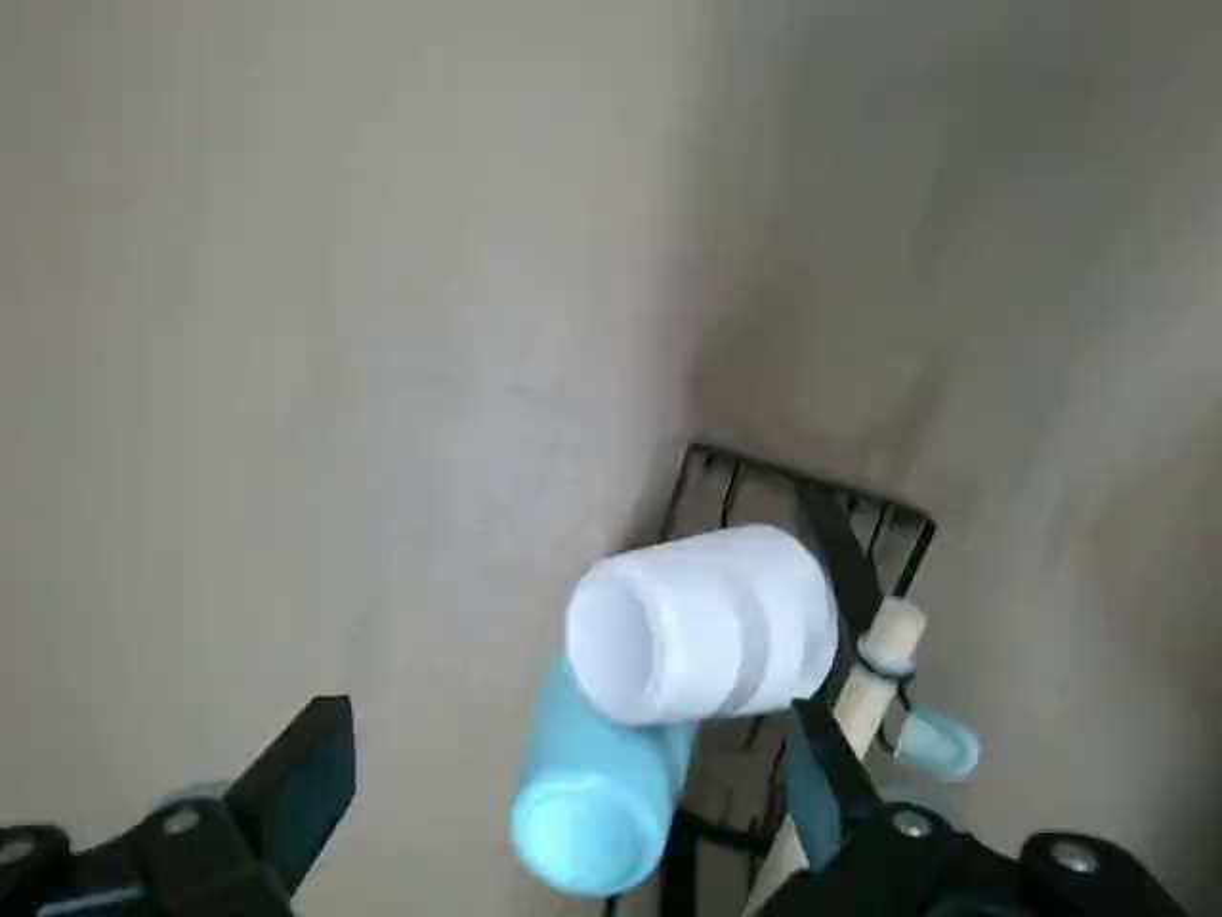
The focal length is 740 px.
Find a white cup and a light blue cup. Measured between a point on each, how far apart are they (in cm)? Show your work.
White cup: pixel (707, 625), depth ≈ 24.9 cm
Light blue cup: pixel (600, 788), depth ≈ 25.4 cm
Gap across the image ≈ 6.7 cm
Depth gap = 25.4 - 24.9 = 0.5 cm
Straight-line distance = sqrt(gap across the image^2 + depth gap^2) = sqrt(6.7^2 + 0.5^2) = 6.7 cm
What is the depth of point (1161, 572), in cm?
37.5
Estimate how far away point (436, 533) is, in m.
0.41
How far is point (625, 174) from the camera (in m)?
0.35
